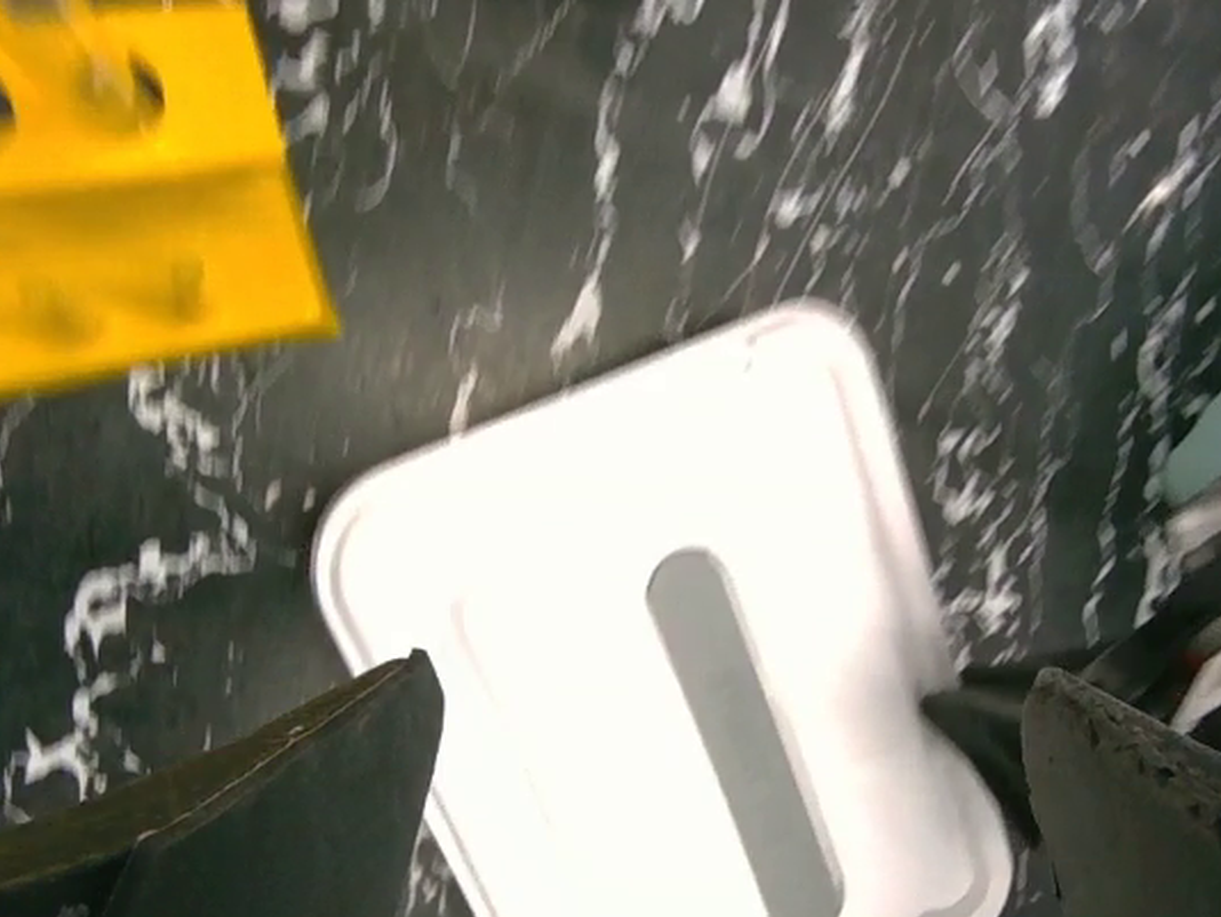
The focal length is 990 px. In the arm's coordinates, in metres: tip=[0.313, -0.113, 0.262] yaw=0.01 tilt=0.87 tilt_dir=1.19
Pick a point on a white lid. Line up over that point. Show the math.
White lid: at (673, 513)
Going straight down, the gripper lands at: (468, 552)
Gap right in the picture ≈ 0.080 m
Gap up in the picture ≈ 0.013 m
Picture right, in the arm's axes = (cos(yaw), sin(yaw)) = (cos(0.01), sin(0.01)) = (1.000, 0.010)
Picture up, in the arm's axes = (-sin(yaw), cos(yaw)) = (-0.010, 1.000)
Move = gap right · picture right + gap up · picture up = 0.080 · (1.000, 0.010) + 0.013 · (-0.010, 1.000) = (0.080, 0.014) m
Target = tip + move = (0.313, -0.113) + (0.080, 0.014) = (0.393, -0.099) m
Length of the move = √(0.080² + 0.014²) = 0.081 m
Lined up before the move (within 0.02 m)? 0.081 ≥ 0.02, so no
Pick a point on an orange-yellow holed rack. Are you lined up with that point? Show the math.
Orange-yellow holed rack: at (46, 241)
Going straight down, the gripper lands at: (468, 552)
Gap right in the picture ≈ -0.123 m
Gap up in the picture ≈ 0.098 m
Picture right, in the arm's axes = (cos(yaw), sin(yaw)) = (cos(0.01), sin(0.01)) = (1.000, 0.010)
Picture up, in the arm's axes = (-sin(yaw), cos(yaw)) = (-0.010, 1.000)
Move = gap right · picture right + gap up · picture up = -0.123 · (1.000, 0.010) + 0.098 · (-0.010, 1.000) = (-0.124, 0.097) m
Target = tip + move = (0.313, -0.113) + (-0.124, 0.097) = (0.189, -0.016) m
Length of the move = √((-0.124)² + 0.097²) = 0.157 m
Lined up (within 0.02 m)? 0.157 ≥ 0.02, so no
